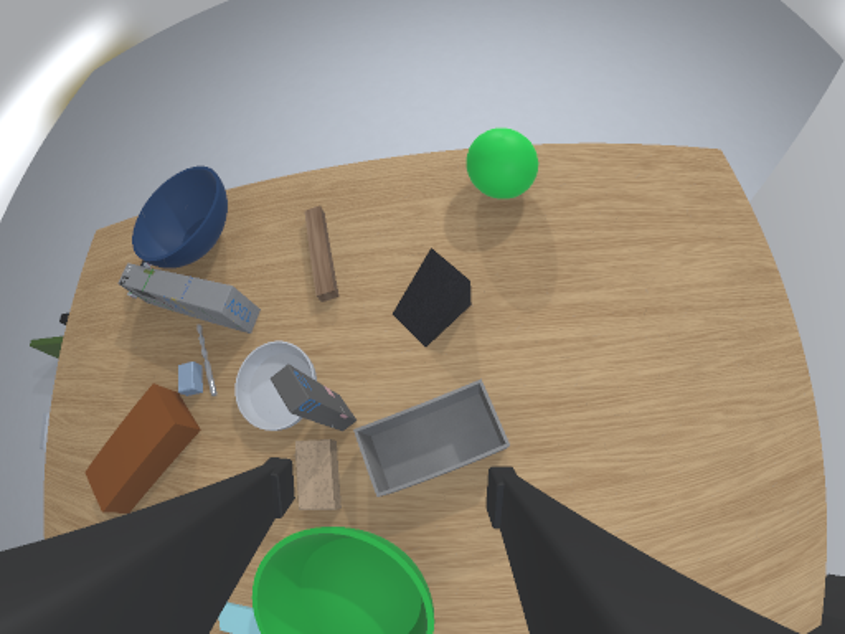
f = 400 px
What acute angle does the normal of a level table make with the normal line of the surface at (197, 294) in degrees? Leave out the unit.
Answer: 1
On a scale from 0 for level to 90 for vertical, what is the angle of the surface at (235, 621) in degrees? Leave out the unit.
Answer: 0
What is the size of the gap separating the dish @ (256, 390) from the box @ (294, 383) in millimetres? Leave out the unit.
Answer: 6
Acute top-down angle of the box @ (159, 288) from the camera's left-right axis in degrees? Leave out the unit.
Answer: 15
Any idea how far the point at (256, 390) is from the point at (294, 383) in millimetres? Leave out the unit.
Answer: 125
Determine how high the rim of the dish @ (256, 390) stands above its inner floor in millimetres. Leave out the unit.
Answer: 14
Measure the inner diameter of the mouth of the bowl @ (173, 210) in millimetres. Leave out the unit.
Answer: 114
